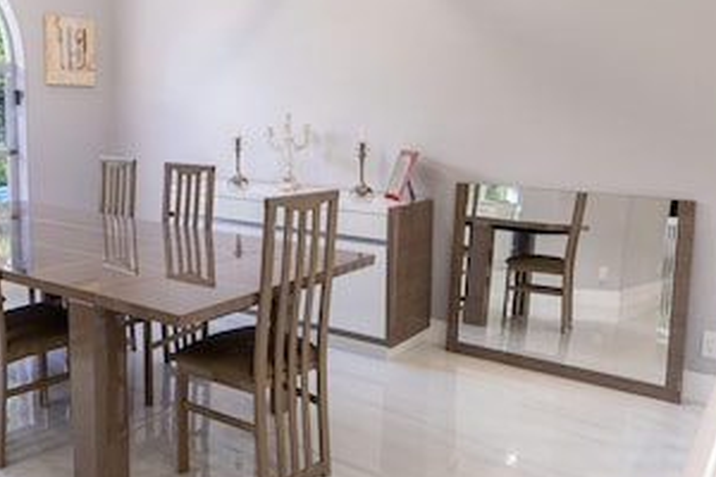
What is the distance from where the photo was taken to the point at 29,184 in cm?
507

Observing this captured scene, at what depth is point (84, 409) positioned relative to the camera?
2.40 metres

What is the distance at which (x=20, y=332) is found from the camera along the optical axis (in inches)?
109

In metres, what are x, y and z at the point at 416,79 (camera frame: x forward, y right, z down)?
(3.97, 0.33, -0.92)

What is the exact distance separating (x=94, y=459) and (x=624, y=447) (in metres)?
2.08

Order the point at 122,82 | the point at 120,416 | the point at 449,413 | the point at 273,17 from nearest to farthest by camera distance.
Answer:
the point at 120,416
the point at 449,413
the point at 273,17
the point at 122,82

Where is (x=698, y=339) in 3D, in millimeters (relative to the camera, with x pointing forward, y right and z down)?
(3381, 1577, 457)

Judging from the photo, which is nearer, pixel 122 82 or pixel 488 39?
pixel 488 39

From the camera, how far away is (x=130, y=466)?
263 centimetres

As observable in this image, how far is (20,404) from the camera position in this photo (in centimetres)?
325

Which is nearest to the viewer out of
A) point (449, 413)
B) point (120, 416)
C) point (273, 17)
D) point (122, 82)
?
point (120, 416)

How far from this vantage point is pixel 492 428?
124 inches

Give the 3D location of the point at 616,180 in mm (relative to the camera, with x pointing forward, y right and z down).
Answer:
(3431, 1250, -295)

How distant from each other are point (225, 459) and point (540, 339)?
179cm

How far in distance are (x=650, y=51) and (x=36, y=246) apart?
2884 millimetres

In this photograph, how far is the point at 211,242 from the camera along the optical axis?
3.13m

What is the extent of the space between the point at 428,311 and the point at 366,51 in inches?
62.2

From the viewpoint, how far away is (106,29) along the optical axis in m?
5.40

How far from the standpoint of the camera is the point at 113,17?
5.40 meters

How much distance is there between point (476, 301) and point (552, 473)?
1288 mm

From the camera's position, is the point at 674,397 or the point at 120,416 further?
the point at 674,397

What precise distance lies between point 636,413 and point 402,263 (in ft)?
4.35

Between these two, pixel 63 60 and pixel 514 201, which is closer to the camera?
pixel 514 201
